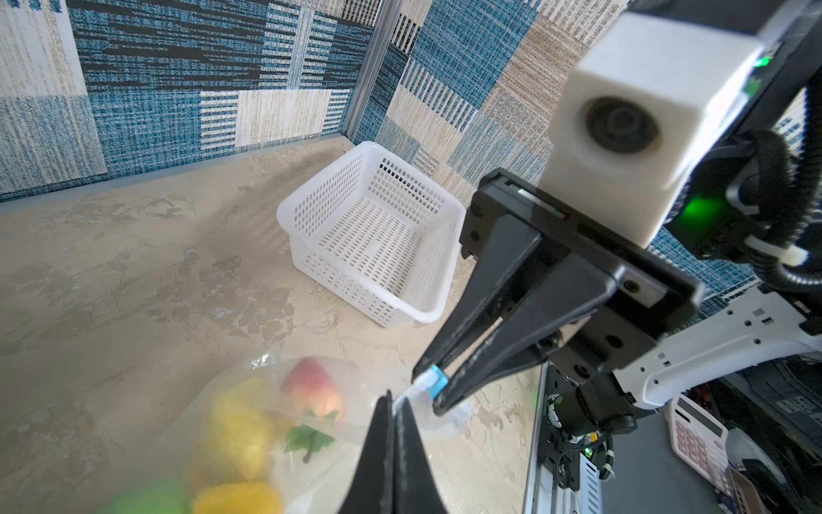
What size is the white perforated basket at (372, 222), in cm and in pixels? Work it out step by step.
Physical size ≈ 26.6 cm
Opposite edges: (305, 183), (451, 282)
Size in the image = √((451 - 305)² + (282 - 183)²) = 176 px
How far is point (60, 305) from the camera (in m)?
0.31
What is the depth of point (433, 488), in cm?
6.4
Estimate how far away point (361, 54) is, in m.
0.72
